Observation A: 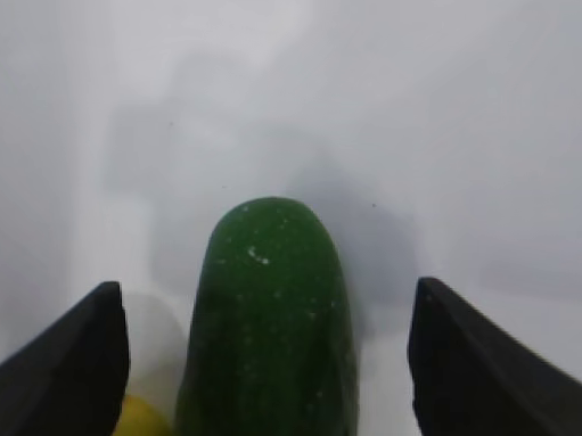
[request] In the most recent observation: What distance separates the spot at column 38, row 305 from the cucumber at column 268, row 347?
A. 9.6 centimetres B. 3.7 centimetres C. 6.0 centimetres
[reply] A
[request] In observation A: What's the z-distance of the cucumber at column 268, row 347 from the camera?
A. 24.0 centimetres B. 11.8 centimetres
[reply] B
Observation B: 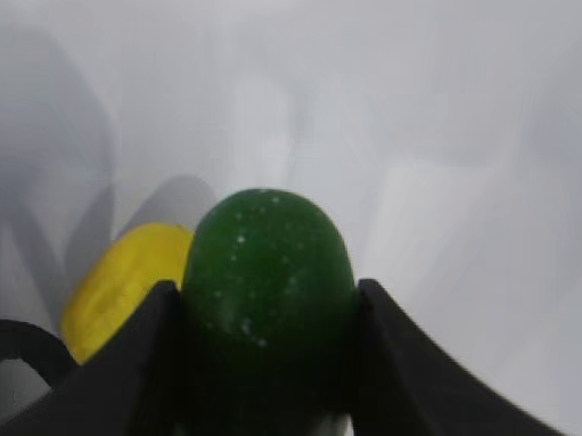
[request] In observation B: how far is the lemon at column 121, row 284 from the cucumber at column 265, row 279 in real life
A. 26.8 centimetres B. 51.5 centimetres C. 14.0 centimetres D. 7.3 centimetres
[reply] C
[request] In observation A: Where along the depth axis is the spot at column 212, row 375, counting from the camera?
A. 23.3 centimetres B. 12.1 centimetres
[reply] B
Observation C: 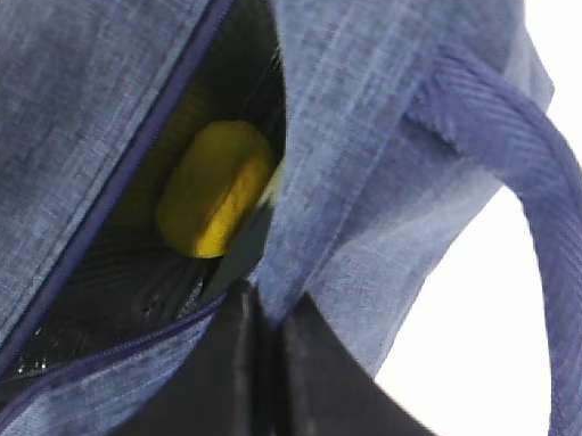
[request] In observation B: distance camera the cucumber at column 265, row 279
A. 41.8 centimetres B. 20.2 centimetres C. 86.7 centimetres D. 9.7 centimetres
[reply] D
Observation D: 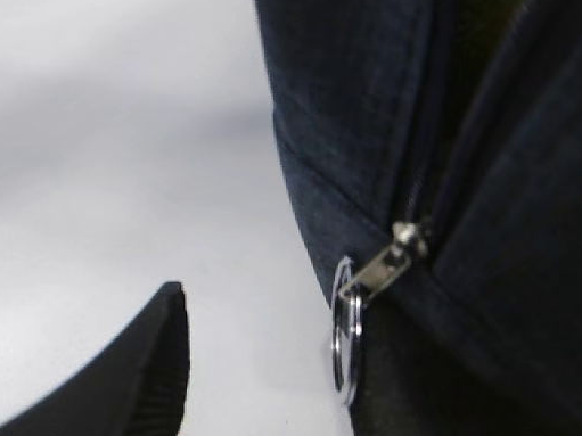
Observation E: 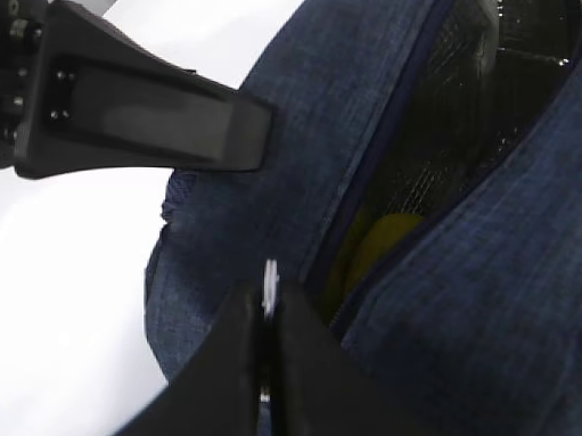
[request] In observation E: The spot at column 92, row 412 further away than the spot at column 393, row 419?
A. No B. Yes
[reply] B
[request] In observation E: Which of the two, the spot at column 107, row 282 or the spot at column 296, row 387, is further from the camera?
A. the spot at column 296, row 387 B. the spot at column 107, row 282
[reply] B
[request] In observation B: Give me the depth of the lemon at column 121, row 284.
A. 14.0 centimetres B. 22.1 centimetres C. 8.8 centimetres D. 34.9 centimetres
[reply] B
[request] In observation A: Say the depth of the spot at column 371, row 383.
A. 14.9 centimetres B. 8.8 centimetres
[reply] A
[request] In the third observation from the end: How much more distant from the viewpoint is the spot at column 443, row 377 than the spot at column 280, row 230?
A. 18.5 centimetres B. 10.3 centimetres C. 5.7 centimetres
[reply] A
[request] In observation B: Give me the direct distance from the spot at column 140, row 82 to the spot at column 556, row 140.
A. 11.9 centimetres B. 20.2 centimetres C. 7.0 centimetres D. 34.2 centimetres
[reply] B
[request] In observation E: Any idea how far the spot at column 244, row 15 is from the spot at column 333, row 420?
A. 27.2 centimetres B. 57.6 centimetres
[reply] B
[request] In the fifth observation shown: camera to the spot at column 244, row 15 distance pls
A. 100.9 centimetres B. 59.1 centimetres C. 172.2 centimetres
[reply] B
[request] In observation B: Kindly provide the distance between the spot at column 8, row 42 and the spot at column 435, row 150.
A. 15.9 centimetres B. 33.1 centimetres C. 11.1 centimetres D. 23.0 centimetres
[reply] D
